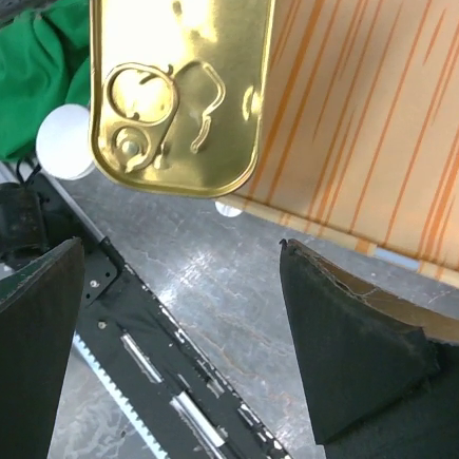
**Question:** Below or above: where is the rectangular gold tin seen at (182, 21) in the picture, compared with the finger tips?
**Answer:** above

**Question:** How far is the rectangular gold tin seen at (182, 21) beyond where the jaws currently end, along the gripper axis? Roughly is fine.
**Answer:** approx. 4 cm

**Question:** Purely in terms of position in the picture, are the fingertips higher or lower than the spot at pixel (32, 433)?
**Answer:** higher

